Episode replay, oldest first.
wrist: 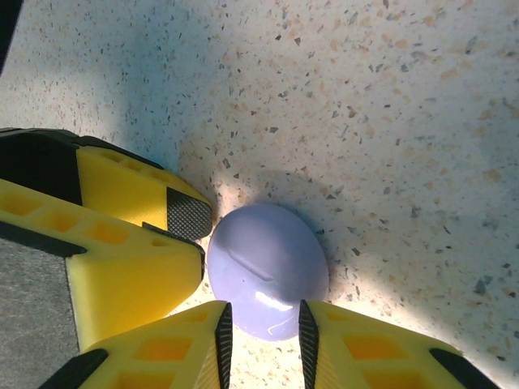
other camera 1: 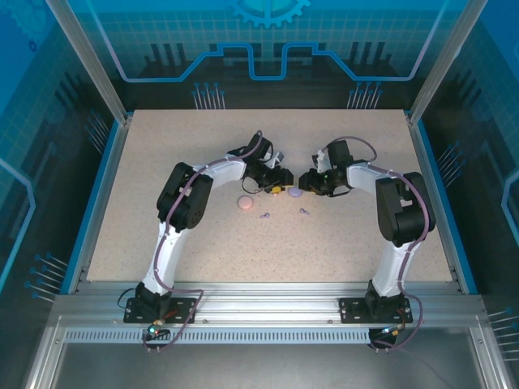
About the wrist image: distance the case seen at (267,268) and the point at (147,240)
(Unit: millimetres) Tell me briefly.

They're about 38 millimetres apart.

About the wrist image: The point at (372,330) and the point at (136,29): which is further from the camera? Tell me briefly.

I think the point at (136,29).

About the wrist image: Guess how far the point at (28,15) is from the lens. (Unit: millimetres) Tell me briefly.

252 millimetres or so.

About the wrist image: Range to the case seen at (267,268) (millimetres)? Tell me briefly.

Close to 102 millimetres.

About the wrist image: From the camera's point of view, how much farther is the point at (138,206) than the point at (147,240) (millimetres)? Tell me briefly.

Roughly 47 millimetres.

